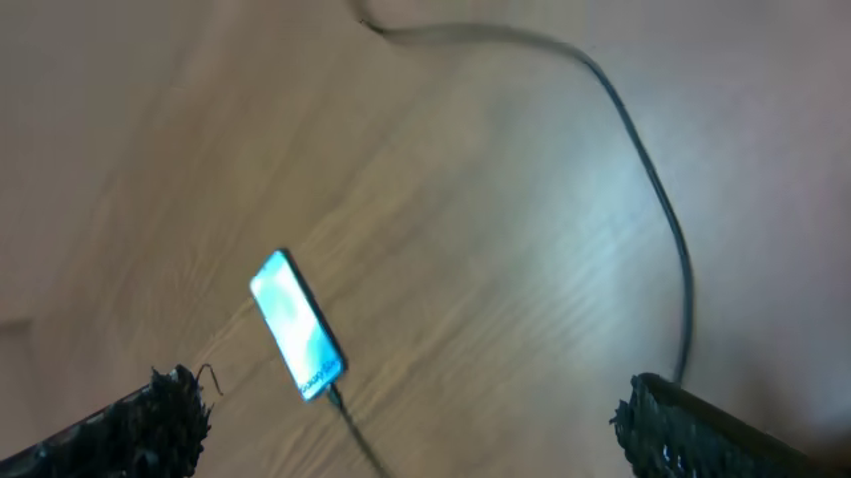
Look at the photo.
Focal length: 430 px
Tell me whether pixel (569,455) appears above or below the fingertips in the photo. below
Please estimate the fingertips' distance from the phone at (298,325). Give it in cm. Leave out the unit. 40.6
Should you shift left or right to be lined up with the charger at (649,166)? right
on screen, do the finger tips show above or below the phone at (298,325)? below
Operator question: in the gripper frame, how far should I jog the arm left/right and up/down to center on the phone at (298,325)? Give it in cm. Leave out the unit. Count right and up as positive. -13.7, -21.4
